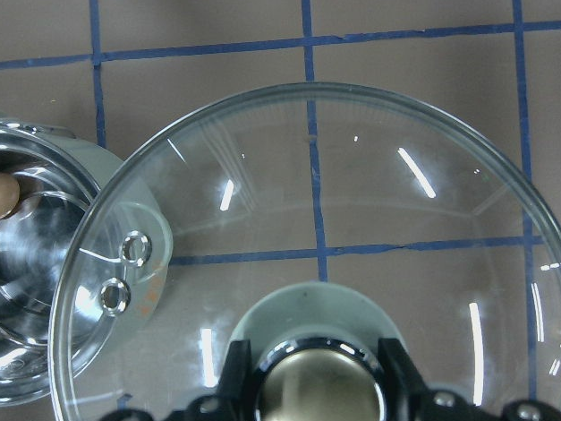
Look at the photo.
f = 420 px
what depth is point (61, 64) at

47.7cm

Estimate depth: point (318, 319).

15.0cm

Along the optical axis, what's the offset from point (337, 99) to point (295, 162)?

24.7cm

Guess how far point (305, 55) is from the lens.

46.8cm

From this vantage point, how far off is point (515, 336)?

43.6cm

